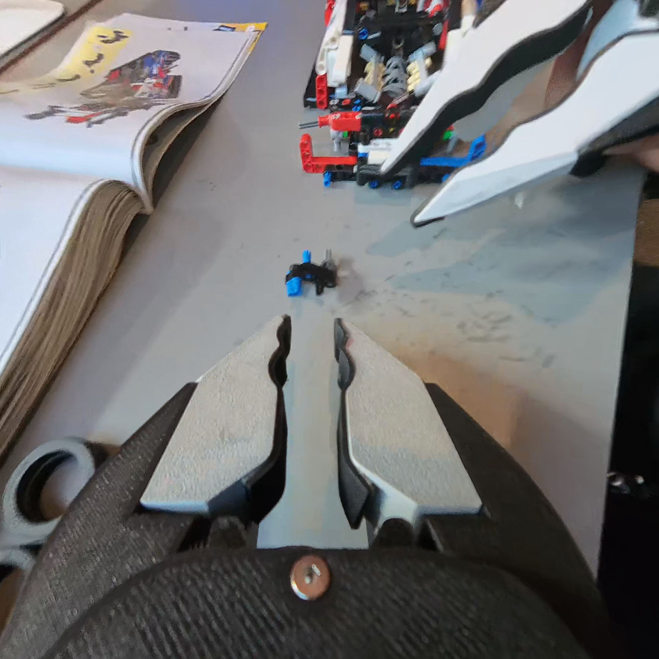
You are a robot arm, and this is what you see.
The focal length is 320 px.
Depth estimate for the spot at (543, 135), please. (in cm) 14.0
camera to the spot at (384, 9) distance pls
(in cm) 27.4
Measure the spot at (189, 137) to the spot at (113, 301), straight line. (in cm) 15.9
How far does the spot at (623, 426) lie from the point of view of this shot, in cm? 17.3
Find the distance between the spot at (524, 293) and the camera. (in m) 0.190
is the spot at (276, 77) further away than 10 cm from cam yes
